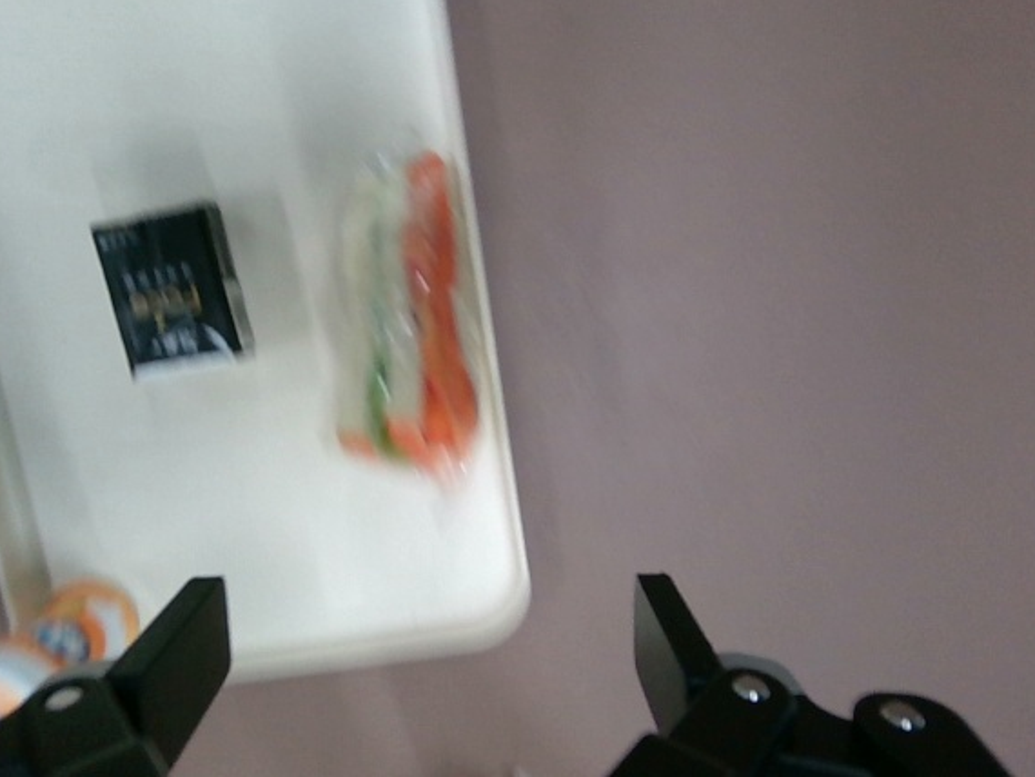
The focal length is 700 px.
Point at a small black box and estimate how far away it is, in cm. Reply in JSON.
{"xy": [173, 293], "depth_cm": 31.2}
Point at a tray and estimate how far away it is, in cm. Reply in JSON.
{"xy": [39, 89], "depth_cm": 32.9}
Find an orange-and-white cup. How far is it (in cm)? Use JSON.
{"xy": [46, 634], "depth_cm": 31.9}
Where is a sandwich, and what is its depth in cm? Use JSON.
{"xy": [418, 314], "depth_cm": 31.1}
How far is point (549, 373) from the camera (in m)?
0.351
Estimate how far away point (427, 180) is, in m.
0.322
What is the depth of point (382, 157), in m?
0.334
